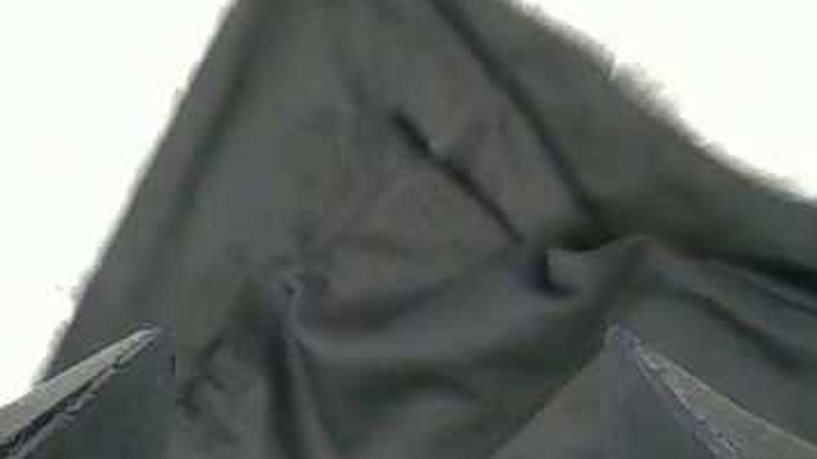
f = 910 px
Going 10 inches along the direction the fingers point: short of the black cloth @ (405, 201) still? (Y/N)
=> N.
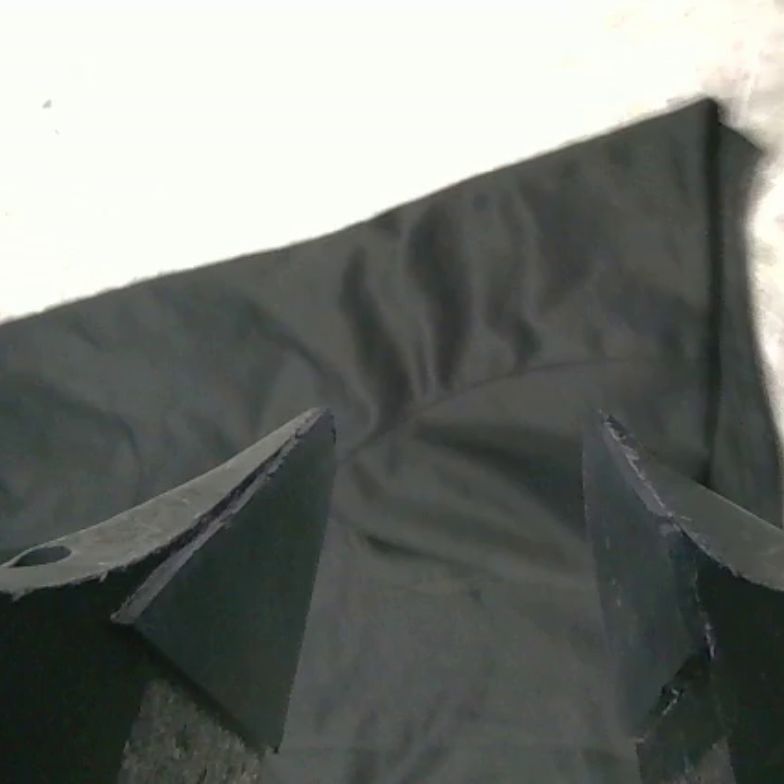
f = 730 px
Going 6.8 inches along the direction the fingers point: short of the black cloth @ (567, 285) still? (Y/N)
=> N.
